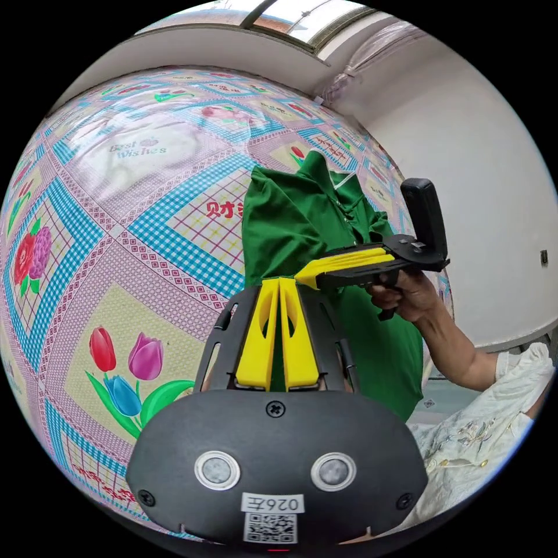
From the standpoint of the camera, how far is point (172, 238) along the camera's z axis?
0.167 m

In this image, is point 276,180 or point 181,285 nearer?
point 181,285

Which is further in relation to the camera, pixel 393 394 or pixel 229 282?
pixel 393 394

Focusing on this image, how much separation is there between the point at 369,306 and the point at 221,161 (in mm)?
383

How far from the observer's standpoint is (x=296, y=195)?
0.270 metres

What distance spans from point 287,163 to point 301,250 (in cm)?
23.9

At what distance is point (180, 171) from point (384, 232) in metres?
0.499

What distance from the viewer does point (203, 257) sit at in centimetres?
18.0

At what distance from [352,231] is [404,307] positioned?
0.677 feet

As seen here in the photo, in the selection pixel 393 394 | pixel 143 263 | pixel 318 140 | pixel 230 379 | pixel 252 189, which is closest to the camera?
pixel 230 379

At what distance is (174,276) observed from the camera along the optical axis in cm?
15.8

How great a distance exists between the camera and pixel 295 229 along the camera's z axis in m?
0.242

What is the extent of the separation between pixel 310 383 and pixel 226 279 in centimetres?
15.4

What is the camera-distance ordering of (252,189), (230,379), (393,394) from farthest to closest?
(393,394) → (252,189) → (230,379)

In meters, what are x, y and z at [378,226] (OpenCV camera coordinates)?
(0.269, -0.159, 0.385)

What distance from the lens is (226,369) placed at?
6.4 centimetres

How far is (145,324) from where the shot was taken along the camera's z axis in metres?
0.131

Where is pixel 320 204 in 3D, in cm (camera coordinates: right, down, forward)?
(7.8, -15.8, 29.4)

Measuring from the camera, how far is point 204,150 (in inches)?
8.48

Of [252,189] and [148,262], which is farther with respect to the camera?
[252,189]

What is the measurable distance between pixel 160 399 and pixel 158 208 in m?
0.225

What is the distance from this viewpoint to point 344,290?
10.37 inches

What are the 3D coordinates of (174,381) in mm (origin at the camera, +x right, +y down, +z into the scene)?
(-110, 100, 129)
